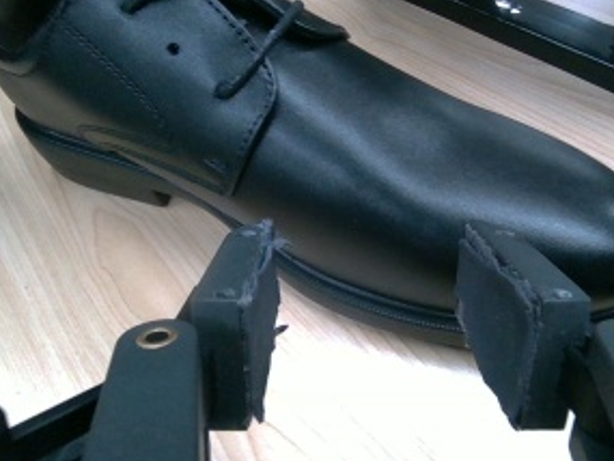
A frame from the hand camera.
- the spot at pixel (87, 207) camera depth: 9.2 in
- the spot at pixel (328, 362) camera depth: 6.8 in
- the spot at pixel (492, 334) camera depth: 3.3 in
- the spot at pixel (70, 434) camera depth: 2.6 in
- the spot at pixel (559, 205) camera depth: 5.3 in
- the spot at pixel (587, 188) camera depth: 5.5 in
